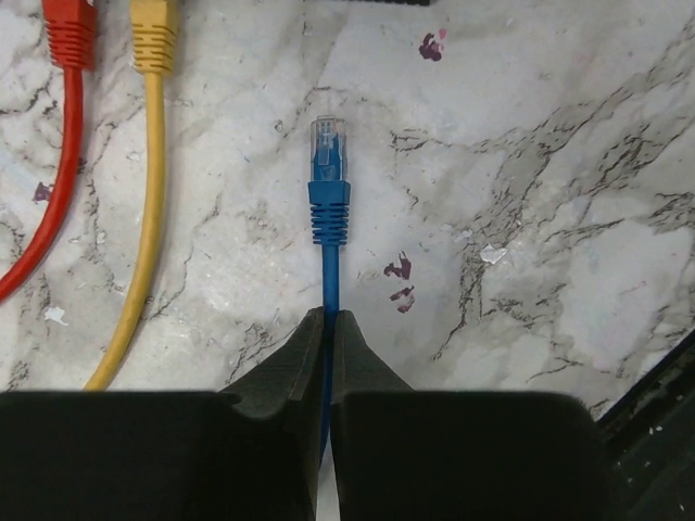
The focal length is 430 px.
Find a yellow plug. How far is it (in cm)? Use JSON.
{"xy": [153, 16], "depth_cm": 13.7}
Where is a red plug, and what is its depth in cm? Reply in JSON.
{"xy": [71, 18], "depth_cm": 13.9}
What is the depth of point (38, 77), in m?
0.156
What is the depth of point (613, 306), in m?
0.155
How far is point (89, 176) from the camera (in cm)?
15.8
